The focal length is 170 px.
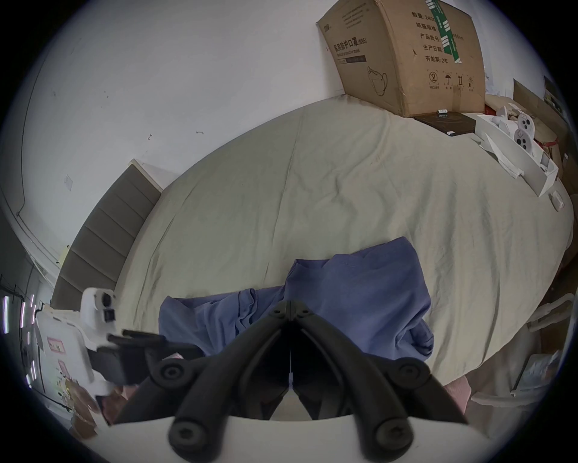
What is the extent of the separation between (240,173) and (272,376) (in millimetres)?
553

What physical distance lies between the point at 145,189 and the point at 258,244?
49.26 inches

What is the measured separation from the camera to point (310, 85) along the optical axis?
74.9 centimetres

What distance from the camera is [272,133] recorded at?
0.677 metres

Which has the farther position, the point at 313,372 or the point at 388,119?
the point at 388,119

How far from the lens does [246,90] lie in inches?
29.15

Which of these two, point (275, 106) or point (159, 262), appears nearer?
point (159, 262)

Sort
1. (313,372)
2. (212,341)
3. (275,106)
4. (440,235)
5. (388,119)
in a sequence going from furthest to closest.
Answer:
(275,106) → (388,119) → (212,341) → (440,235) → (313,372)

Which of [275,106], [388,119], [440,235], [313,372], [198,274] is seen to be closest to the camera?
[313,372]

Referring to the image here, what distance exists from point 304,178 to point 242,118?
82.3cm

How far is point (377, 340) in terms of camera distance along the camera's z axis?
0.459 ft

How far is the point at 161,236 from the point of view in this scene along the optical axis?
0.542m

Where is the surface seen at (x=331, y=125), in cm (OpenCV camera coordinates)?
(14.6, -36.1, 49.9)

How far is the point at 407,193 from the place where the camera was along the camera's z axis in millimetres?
239

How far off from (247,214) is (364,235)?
247 millimetres

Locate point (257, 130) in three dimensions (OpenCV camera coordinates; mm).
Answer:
(-168, -545, 815)

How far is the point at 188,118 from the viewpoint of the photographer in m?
0.798

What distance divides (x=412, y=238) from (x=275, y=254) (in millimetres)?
209

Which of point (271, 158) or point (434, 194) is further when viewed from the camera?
point (271, 158)

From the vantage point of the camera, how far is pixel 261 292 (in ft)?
0.772

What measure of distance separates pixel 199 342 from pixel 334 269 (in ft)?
0.789

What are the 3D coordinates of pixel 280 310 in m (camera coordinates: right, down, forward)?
(-0.005, 0.044, 0.090)

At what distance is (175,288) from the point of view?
332 millimetres
